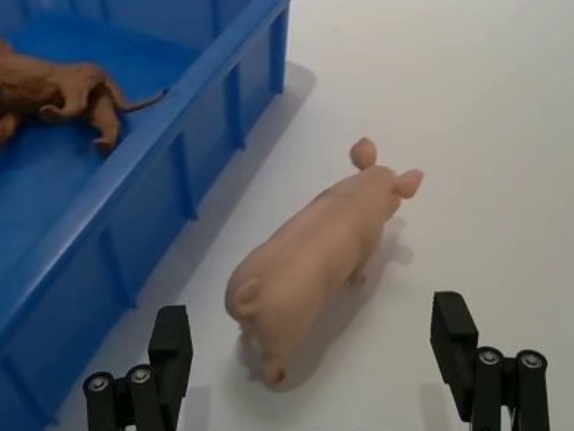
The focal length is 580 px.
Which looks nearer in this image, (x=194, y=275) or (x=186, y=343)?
(x=186, y=343)

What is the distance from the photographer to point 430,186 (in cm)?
27.7

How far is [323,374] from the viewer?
217 millimetres

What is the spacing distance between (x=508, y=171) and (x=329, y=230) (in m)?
0.14

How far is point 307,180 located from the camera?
277 millimetres

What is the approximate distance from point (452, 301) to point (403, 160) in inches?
5.04

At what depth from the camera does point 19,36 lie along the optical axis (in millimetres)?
330

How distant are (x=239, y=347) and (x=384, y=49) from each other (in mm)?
209

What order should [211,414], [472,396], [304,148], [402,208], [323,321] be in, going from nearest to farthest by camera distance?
[472,396] → [211,414] → [323,321] → [402,208] → [304,148]

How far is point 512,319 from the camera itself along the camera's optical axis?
234mm

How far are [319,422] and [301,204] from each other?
98 mm

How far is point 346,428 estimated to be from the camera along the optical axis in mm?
205

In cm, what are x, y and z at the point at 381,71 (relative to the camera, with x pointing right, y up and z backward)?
(5.5, 8.4, -33.3)

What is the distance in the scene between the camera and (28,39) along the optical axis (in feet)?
1.08

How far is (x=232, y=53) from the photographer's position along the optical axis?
0.721 ft

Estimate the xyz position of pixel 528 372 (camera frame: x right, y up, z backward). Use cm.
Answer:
(6.1, -4.0, -15.0)

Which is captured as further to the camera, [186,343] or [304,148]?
[304,148]
